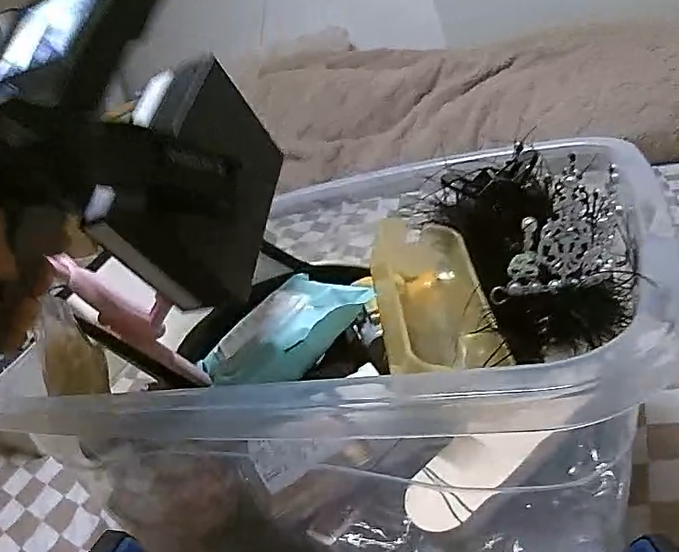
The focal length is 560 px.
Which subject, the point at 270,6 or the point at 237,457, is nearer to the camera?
the point at 237,457

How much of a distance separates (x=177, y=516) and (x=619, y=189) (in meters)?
0.297

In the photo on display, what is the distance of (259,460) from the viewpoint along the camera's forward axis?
0.243 metres

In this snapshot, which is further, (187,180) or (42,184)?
(187,180)

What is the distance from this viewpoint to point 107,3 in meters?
0.185

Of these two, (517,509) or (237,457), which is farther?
(237,457)

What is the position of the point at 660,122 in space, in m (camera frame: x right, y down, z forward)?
(0.481, -0.257, 0.750)

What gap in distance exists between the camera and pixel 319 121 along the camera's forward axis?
104.1 cm

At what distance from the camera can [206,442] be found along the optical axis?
243 millimetres

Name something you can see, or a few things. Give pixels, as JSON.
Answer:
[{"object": "clear plastic bin", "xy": [566, 376]}]

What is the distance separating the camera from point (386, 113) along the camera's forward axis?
1.015m

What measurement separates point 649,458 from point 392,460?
0.212 meters

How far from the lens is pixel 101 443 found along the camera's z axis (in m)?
0.271

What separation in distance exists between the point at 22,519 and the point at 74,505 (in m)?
0.072

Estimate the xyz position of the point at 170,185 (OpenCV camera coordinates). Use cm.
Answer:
(-6.4, -3.6, 20.8)

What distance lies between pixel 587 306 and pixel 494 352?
49mm

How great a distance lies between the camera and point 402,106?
1.010 metres

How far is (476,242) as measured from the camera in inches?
11.84
